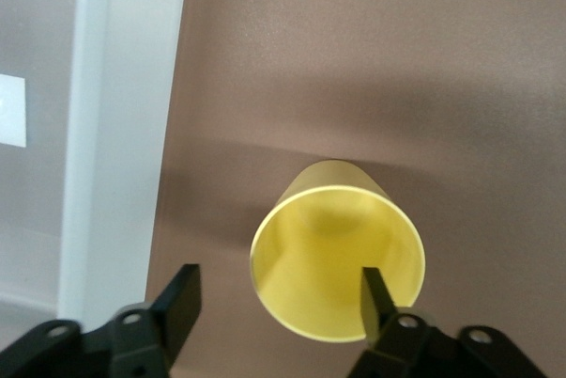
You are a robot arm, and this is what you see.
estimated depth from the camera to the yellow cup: 239 mm
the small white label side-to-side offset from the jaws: 180 mm left
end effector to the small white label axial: 79 mm
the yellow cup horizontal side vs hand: Right
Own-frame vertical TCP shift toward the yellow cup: Up
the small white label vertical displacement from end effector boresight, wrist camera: 72 mm up
